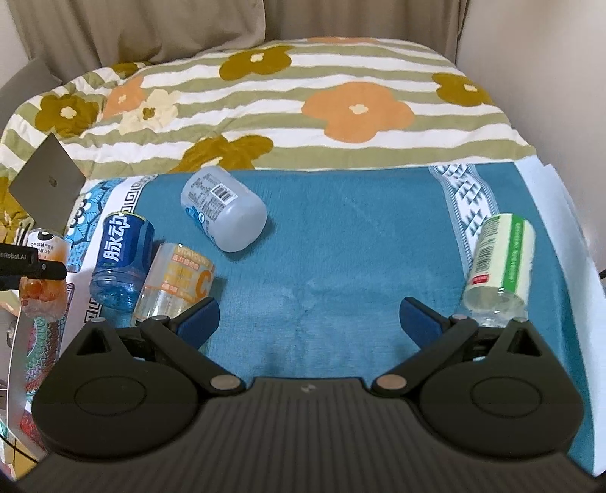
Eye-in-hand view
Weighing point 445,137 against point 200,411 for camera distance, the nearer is point 200,411.
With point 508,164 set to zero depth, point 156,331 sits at -25 centimetres.
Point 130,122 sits 77 centimetres from the camera.
